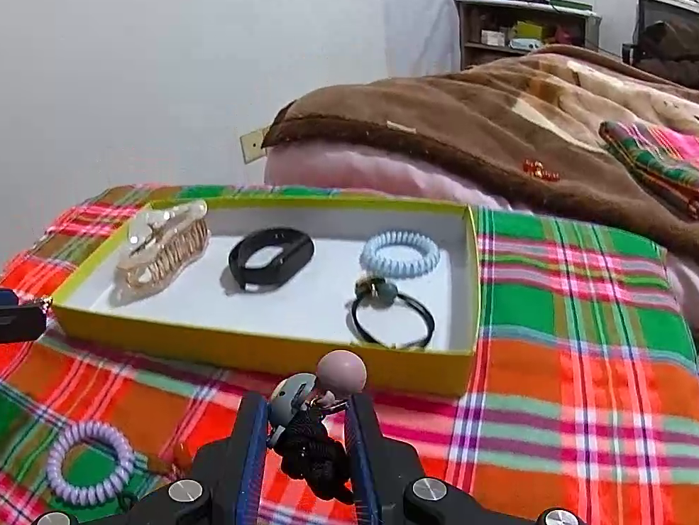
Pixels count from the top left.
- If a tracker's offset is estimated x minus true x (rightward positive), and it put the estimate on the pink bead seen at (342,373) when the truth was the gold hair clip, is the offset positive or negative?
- positive
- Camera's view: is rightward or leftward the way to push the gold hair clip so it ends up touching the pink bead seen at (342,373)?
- rightward
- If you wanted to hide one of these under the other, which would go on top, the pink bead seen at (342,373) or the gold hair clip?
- the gold hair clip
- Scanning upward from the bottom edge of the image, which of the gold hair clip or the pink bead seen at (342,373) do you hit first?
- the pink bead
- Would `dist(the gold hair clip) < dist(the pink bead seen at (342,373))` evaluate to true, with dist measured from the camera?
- no
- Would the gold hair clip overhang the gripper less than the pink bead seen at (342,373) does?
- no
